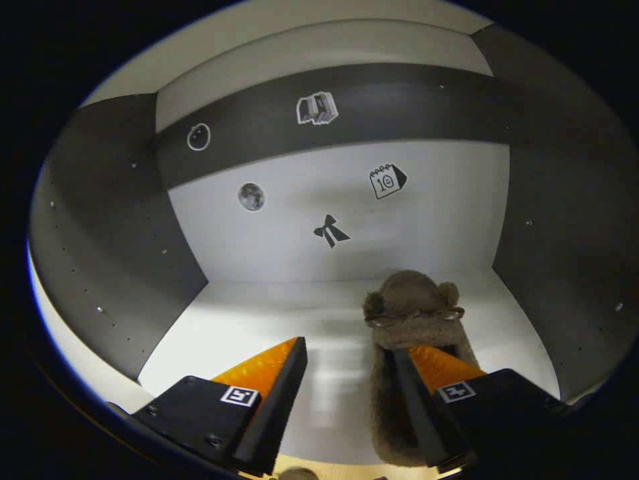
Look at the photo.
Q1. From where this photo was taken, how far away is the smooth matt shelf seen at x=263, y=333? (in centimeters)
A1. About 24.0 centimeters.

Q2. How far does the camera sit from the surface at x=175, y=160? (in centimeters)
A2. About 26.1 centimeters.

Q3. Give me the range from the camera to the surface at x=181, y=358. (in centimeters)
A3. About 19.7 centimeters.

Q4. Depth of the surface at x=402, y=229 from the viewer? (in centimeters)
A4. About 25.7 centimeters.

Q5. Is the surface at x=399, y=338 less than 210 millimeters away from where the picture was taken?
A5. Yes.

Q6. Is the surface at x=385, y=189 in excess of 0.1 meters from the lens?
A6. Yes.

